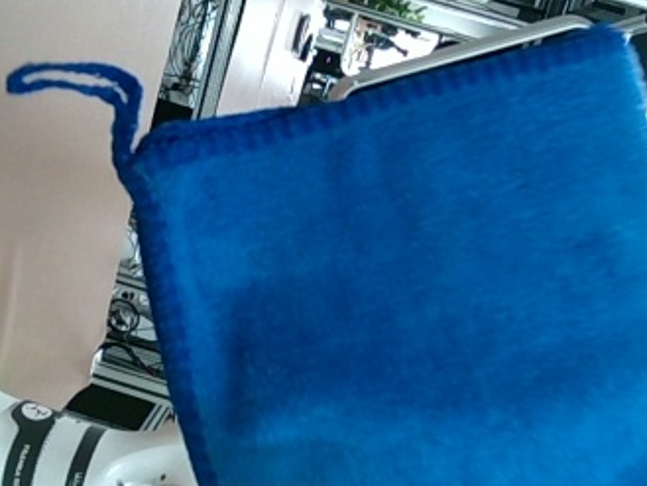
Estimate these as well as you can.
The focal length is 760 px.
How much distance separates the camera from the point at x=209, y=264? Around 182 millimeters.
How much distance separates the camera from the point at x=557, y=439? Around 186 millimeters.
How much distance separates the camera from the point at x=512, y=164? Around 193 millimeters.
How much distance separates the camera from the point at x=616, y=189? Around 196 millimeters.
